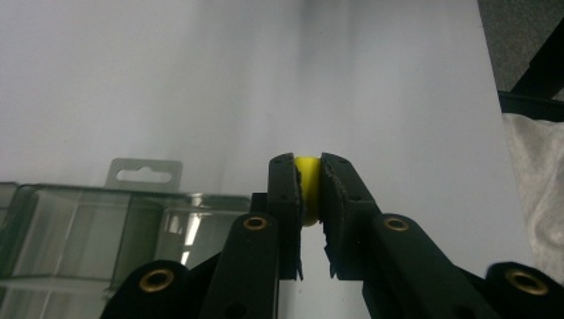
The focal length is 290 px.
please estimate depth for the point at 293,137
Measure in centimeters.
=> 19.9
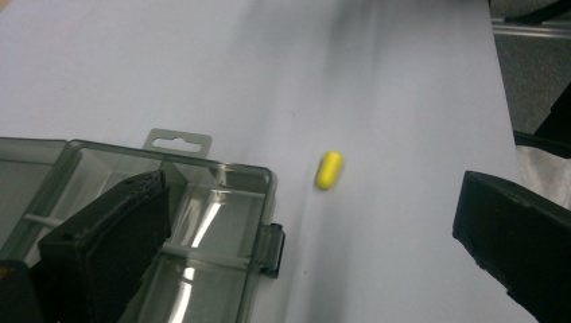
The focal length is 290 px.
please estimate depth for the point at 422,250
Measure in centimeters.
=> 17.7
